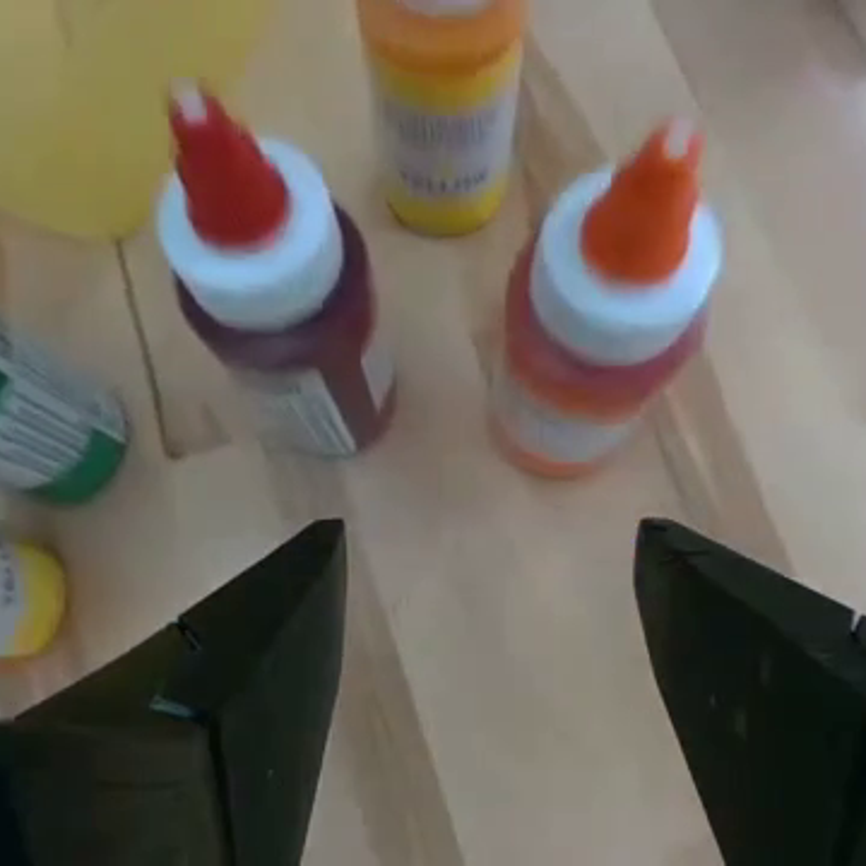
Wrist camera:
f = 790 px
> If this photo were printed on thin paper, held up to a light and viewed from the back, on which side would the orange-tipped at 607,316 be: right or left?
left
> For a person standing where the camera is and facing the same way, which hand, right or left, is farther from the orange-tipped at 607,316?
left
